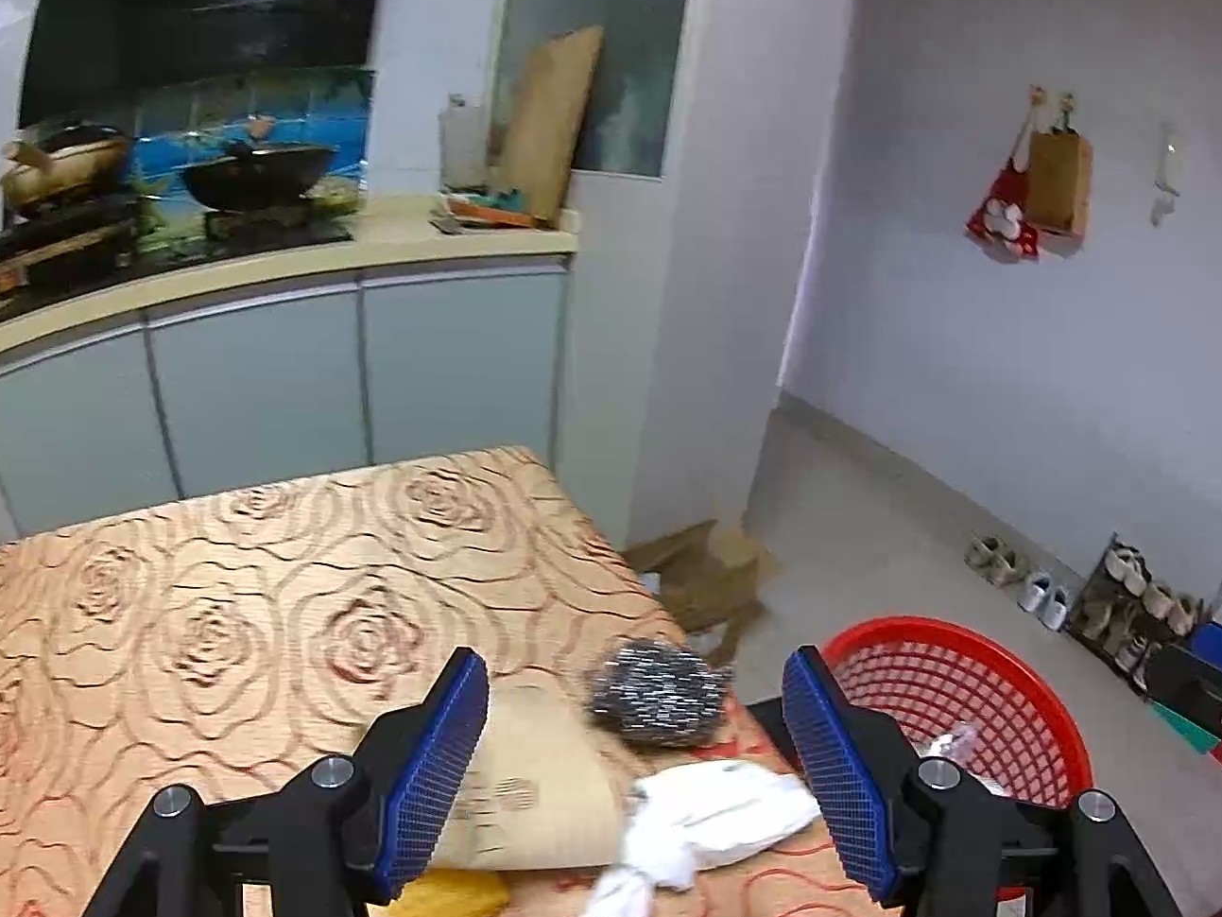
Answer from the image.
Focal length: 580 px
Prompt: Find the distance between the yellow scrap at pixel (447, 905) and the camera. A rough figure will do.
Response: Estimated at 17cm.

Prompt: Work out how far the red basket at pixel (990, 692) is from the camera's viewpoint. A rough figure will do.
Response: It's 35cm away.

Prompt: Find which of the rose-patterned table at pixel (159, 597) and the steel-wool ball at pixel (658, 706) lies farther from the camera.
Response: The rose-patterned table is deeper.

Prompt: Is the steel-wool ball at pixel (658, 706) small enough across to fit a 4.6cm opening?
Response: No.

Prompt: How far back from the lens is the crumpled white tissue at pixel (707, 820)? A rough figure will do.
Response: 20cm.

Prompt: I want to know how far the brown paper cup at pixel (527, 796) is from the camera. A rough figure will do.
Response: It's roughly 19cm from the lens.

